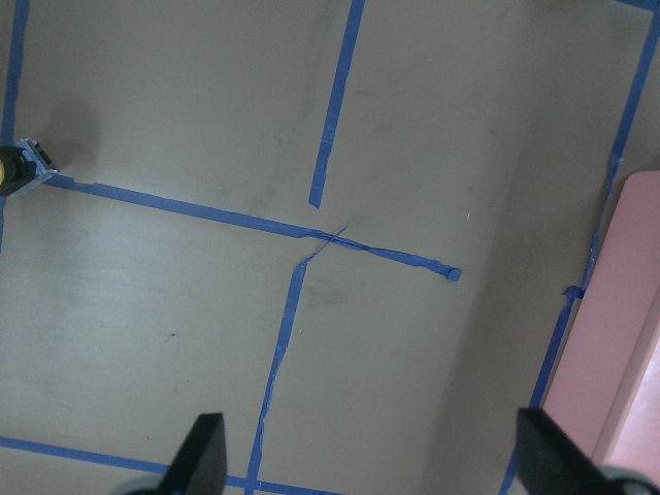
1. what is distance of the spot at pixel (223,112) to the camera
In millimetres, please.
Maybe 375 millimetres.
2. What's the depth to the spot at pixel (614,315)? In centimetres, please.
About 37.2 centimetres.
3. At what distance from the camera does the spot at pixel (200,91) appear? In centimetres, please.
The spot at pixel (200,91) sits about 37.1 centimetres away.
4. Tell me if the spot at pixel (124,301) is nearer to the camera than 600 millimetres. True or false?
true
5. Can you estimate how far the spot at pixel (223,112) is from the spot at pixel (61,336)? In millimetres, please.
The distance is about 231 millimetres.
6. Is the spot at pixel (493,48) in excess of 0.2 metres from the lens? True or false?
true
